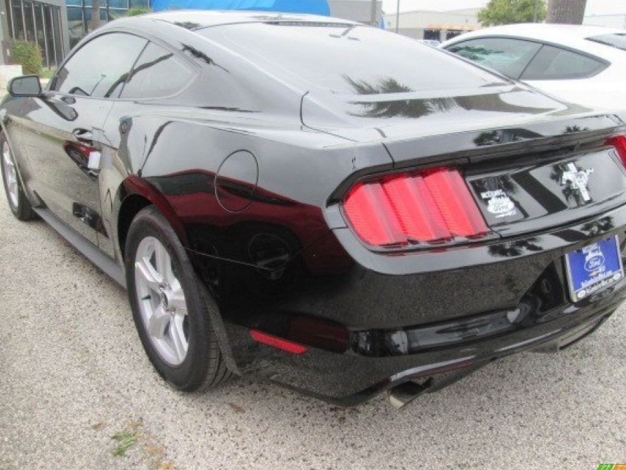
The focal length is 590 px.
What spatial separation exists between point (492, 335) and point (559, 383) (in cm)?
95

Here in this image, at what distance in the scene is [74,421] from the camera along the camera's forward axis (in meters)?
2.22

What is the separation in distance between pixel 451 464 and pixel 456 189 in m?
0.96

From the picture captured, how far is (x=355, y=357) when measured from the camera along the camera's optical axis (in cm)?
167

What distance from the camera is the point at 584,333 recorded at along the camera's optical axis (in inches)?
88.6

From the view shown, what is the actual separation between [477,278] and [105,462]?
4.51 feet

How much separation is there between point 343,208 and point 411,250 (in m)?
0.22

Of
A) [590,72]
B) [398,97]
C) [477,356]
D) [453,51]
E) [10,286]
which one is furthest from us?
[453,51]

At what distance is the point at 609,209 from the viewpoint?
6.67 feet

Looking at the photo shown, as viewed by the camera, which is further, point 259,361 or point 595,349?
point 595,349

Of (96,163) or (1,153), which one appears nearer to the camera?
(96,163)

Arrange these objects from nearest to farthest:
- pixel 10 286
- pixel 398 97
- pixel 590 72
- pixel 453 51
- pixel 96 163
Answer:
pixel 398 97 < pixel 96 163 < pixel 10 286 < pixel 590 72 < pixel 453 51

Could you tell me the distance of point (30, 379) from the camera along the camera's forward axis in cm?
248

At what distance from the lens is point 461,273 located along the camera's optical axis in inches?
65.0

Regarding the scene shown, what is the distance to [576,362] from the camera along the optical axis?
2.65 metres

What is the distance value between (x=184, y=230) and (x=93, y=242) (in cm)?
122

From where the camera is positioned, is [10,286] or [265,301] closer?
[265,301]

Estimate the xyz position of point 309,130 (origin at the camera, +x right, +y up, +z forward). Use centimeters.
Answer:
(-1, 33, 185)

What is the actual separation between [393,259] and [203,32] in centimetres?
151

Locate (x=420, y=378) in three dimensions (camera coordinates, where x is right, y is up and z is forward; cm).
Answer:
(31, -41, 171)

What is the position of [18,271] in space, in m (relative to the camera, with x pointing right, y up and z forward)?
(-1.80, -0.22, 3.64)

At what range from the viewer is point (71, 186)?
10.2 feet

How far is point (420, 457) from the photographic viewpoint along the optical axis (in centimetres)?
205
